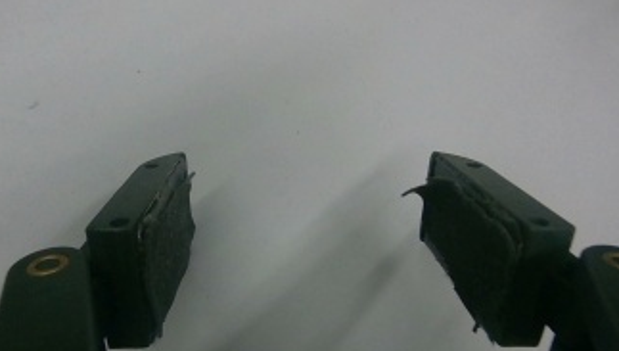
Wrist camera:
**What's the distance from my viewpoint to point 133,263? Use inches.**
2.7 in

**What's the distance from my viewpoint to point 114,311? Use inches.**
2.7 in

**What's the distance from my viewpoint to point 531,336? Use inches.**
3.1 in

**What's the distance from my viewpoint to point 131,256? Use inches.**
2.6 in

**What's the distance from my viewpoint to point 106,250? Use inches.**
2.6 in

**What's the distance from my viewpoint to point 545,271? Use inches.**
3.0 in

